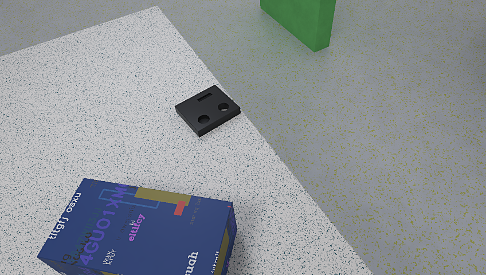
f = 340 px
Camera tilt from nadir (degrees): 40
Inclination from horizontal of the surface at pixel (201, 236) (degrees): 0
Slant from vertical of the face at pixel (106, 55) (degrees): 90
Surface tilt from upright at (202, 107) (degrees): 90
